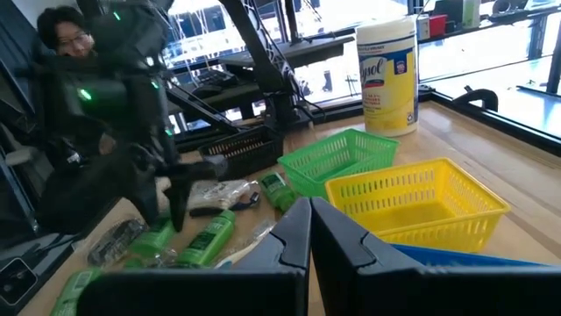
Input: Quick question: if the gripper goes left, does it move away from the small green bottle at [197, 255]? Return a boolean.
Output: false
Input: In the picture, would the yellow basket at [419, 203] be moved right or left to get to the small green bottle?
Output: left
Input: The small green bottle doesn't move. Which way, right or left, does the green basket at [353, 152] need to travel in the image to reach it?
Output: left
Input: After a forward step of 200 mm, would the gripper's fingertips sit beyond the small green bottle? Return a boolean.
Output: true
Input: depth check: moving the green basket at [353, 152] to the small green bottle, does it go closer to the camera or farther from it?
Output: closer
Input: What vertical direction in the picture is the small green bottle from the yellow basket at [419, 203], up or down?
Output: down
